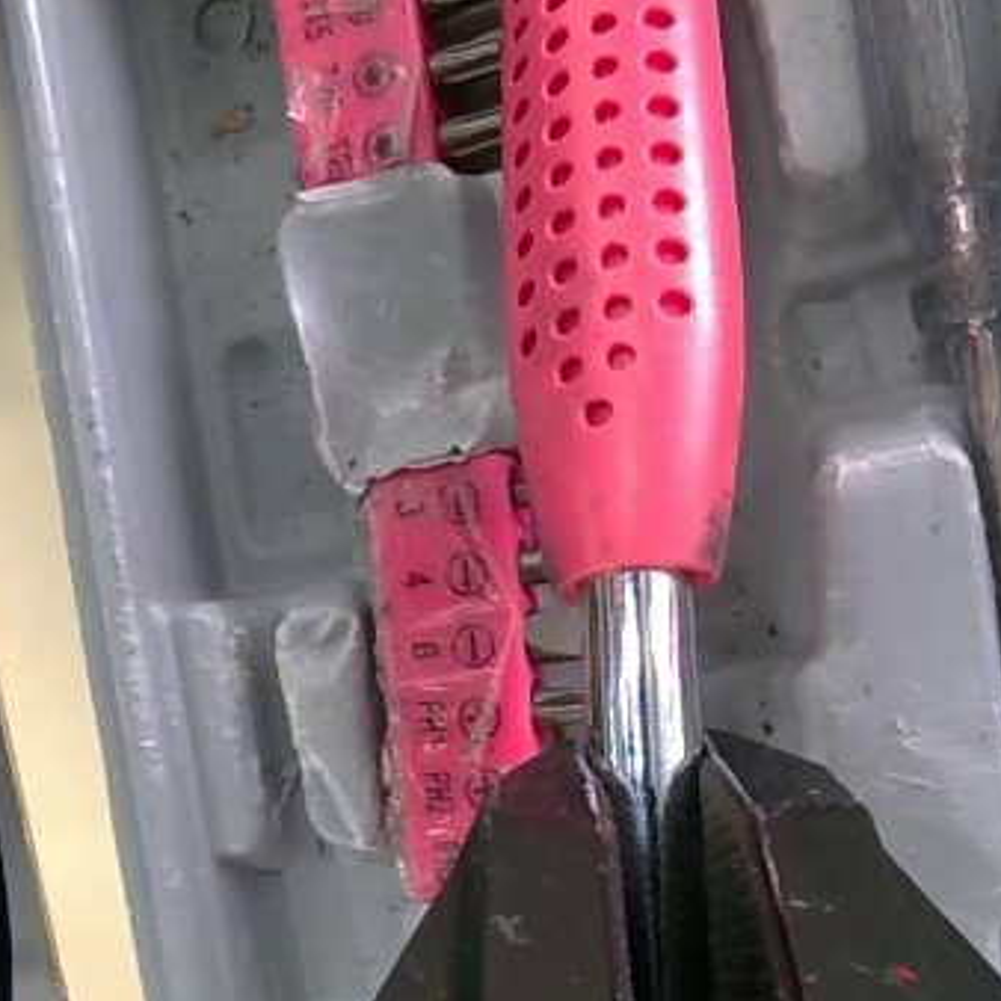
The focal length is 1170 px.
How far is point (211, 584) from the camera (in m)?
0.144
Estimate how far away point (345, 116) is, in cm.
12.3
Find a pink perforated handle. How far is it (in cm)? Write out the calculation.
Position in the image: (623, 285)
Opposite edges: (508, 283), (739, 269)
Size in the image = √((739 - 508)² + (283 - 269)²) = 231 px
True size ≈ 2.1 cm
Depth = focal length × true size / size in the image = 1170 × 2.1 / 231 = 10.6 cm
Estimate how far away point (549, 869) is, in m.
0.076
